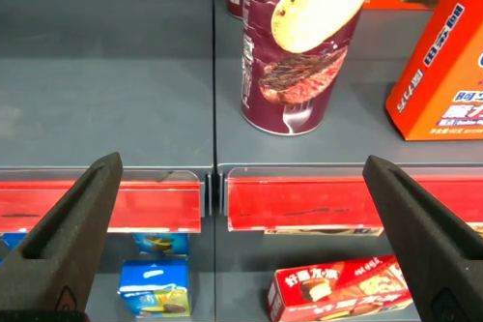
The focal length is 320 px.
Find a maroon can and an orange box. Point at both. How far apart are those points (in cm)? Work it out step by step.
Maroon can: at (298, 30), depth ≈ 17.7 cm
Orange box: at (461, 97), depth ≈ 20.3 cm
Offset across the image ≈ 11.7 cm
Depth offset = 20.3 - 17.7 = 2.6 cm
Straight-line distance = sqrt(offset across the image^2 + depth offset^2) = sqrt(11.7^2 + 2.6^2) = 12.0 cm
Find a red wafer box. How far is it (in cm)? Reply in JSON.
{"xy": [345, 289], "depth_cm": 46.4}
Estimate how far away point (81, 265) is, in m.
0.086
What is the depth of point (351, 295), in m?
0.460
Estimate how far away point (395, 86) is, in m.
0.236
